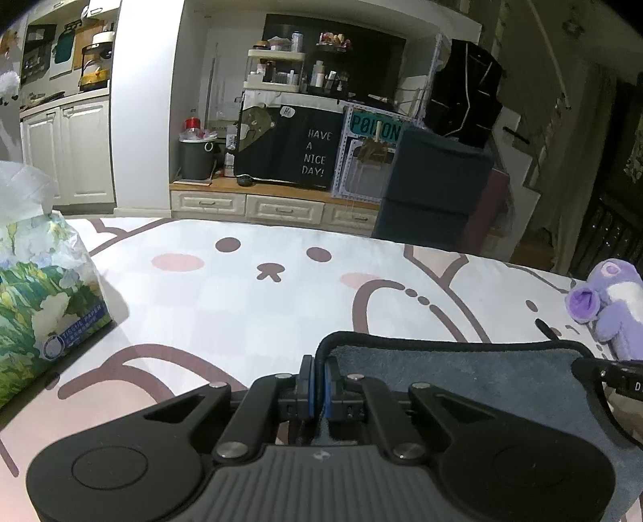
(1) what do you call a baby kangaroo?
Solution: a joey
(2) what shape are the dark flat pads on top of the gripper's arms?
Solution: they're round, like flat discs.
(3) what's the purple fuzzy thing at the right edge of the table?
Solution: a plush toy
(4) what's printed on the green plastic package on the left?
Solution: white flowers and green leaves
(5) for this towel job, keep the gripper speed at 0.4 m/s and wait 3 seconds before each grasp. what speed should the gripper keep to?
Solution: the gripper should keep to 0.4 m/s.
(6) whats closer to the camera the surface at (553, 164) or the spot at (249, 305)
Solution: The spot at (249, 305).
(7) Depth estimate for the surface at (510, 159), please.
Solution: 160.3 centimetres.
